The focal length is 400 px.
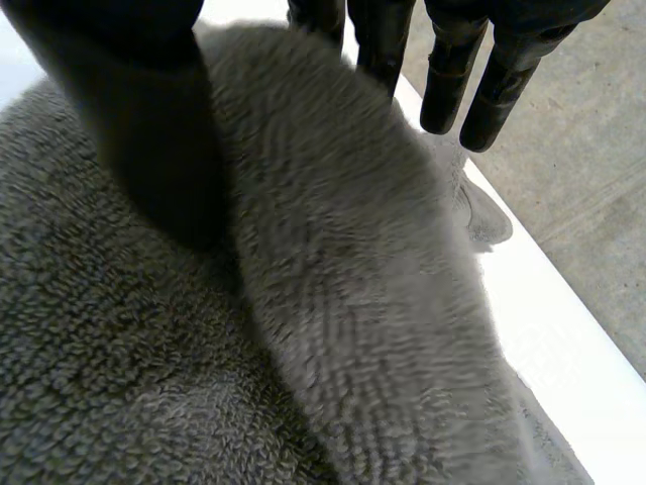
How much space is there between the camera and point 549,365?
402mm

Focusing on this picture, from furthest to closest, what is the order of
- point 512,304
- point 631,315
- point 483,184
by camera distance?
1. point 483,184
2. point 631,315
3. point 512,304

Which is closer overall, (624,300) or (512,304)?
(512,304)

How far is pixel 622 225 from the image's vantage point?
1.737 ft

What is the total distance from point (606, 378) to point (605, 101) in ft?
1.224

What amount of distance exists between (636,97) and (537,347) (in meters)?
0.380

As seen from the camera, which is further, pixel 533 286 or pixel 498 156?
pixel 498 156

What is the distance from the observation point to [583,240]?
55.9cm

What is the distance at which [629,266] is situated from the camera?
0.522 m

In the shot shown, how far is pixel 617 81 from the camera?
54.3 cm

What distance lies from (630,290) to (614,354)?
8.8cm

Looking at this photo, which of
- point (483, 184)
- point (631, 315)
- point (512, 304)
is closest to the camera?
point (512, 304)

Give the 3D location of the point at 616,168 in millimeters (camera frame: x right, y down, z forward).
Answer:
(406, -97, 538)

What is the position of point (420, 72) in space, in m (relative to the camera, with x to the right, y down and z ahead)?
(0.192, -0.318, 0.754)

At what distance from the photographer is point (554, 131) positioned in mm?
592

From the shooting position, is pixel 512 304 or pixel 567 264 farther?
pixel 567 264

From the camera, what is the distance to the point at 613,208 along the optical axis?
0.538 metres

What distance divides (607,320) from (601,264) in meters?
0.077

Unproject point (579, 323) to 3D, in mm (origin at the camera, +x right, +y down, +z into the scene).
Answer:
(329, 107, 498)

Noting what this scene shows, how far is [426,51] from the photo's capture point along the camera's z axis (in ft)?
2.454

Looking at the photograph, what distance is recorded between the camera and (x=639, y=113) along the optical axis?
0.525 metres

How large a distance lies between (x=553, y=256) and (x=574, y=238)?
1.46 inches

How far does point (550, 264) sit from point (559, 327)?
0.461 feet
